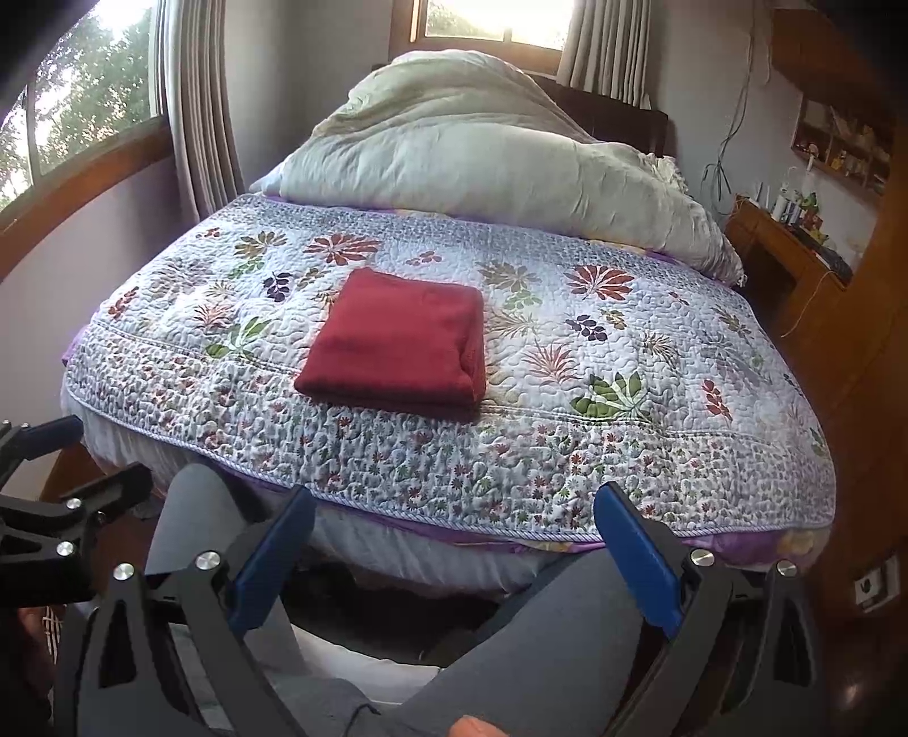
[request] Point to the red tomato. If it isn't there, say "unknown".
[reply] unknown
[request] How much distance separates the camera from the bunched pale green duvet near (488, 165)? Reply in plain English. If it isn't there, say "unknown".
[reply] Looks like 31.7 inches.
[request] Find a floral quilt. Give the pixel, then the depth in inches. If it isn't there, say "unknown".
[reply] (625, 431), 17.4 inches
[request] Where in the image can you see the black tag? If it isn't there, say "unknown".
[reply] unknown
